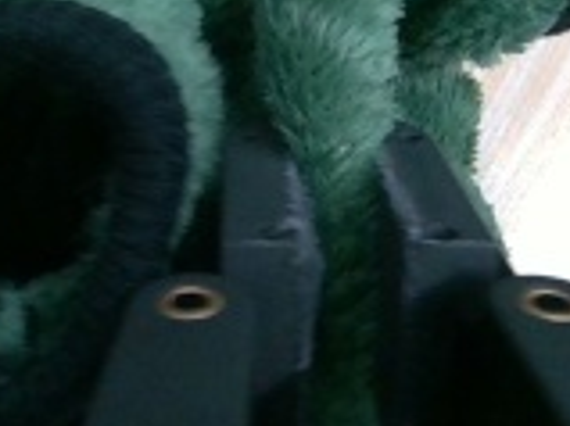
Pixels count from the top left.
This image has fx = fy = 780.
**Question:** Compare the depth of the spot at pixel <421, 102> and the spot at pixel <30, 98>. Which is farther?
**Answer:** spot at pixel <421, 102>

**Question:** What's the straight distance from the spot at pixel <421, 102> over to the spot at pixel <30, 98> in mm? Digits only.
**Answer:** 59

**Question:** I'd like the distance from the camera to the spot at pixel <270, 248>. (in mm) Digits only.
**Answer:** 78

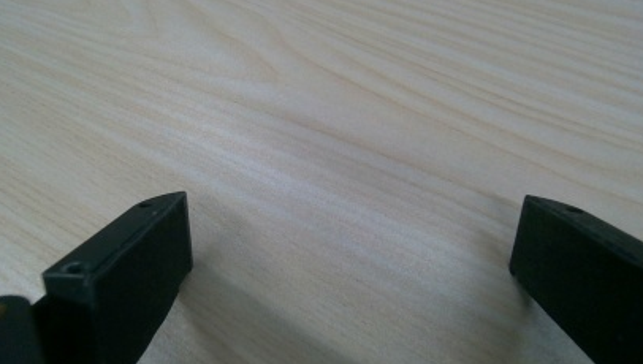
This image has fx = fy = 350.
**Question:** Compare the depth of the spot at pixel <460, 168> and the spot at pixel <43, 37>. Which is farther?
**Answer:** spot at pixel <43, 37>

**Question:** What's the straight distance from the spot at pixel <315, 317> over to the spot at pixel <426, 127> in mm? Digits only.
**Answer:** 73

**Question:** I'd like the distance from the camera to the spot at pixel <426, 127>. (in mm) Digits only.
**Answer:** 121

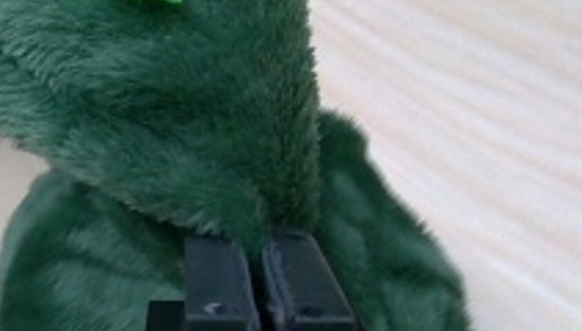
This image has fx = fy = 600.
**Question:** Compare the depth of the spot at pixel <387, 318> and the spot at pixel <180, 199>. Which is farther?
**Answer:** spot at pixel <387, 318>

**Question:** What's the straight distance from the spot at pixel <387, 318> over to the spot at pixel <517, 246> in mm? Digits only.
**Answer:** 108

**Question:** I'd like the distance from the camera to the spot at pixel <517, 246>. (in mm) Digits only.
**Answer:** 232

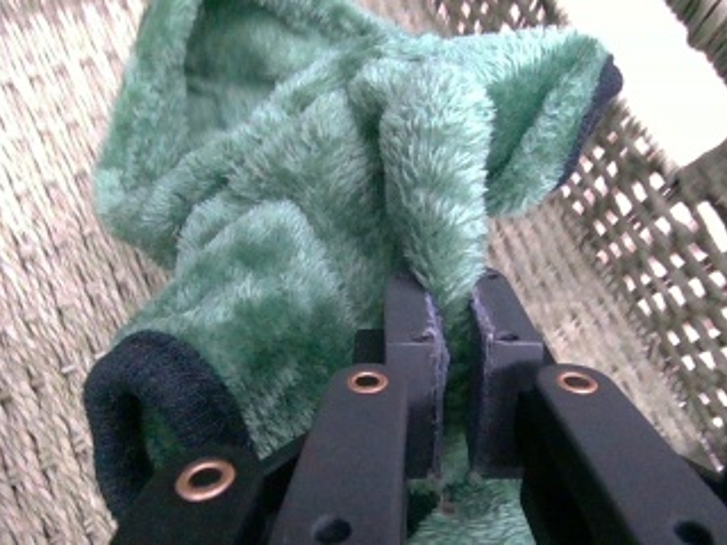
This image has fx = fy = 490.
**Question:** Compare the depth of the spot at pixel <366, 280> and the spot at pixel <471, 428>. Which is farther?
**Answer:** spot at pixel <366, 280>

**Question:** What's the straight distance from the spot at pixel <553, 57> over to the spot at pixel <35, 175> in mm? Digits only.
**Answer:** 204

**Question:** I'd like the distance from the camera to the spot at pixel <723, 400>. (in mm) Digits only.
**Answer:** 189

